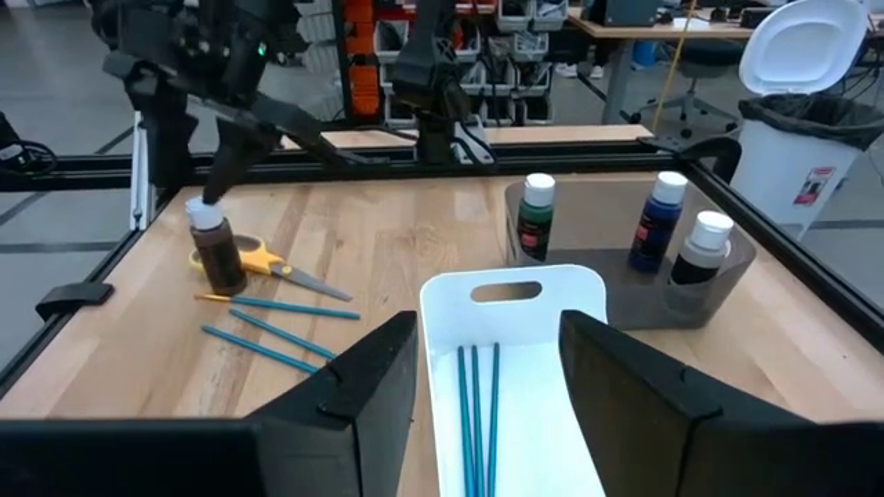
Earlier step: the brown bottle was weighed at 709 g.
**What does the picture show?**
A wooden worktable with small paint-like bottles, blue sticks, scissors and two trays, seen between dark gripper fingers, with a robot arm at the left.

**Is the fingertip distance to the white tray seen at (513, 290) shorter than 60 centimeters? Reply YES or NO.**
YES

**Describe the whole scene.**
A wooden table holds a white tray with three blue sticks in it, more blue sticks and yellow-handled scissors to the left, and a translucent grey bin with white-capped bottles to the right. A black robot arm reaches toward a brown bottle with a white cap at the left. Behind the table are storage bins, a desk and a white trash can with its lid open.

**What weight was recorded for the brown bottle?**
709 g

